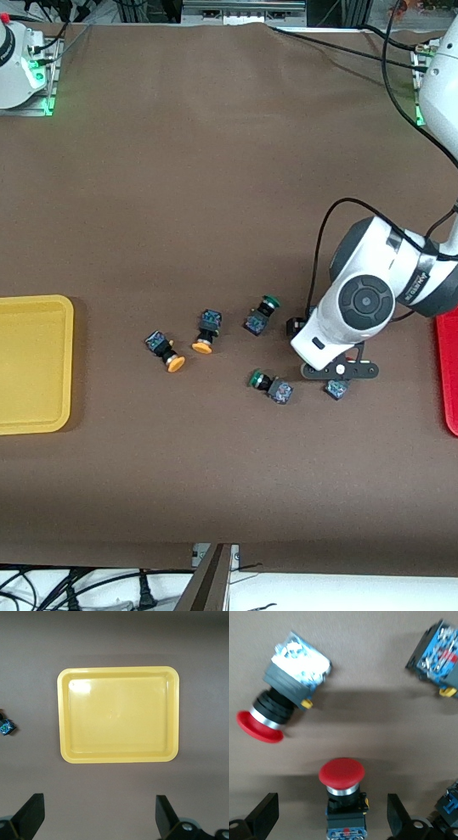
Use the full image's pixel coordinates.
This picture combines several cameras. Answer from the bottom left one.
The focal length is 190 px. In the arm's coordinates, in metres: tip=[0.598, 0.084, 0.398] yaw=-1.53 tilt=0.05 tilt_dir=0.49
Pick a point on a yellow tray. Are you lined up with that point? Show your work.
Yellow tray: at (118, 714)
Where the gripper would land: (112, 740)
Offset right in the image ~ 0.018 m
Offset up in the image ~ 0.076 m
Image right, in the arm's axes = (cos(yaw), sin(yaw)) = (cos(-1.53), sin(-1.53)) = (0.041, -0.999)
Image up, in the arm's axes = (-sin(yaw), cos(yaw)) = (0.999, 0.041)
Move = offset right * image right + offset up * image up = 0.018 * (0.041, -0.999) + 0.076 * (0.999, 0.041) = (0.077, -0.015) m
Target = tip + move = (0.598, 0.084) + (0.077, -0.015) = (0.675, 0.069) m
Length of the move = sqrt(0.077**2 + (-0.015)**2) = 0.078 m
Lined up (within 0.02 m)? 0.078 >= 0.02, so no
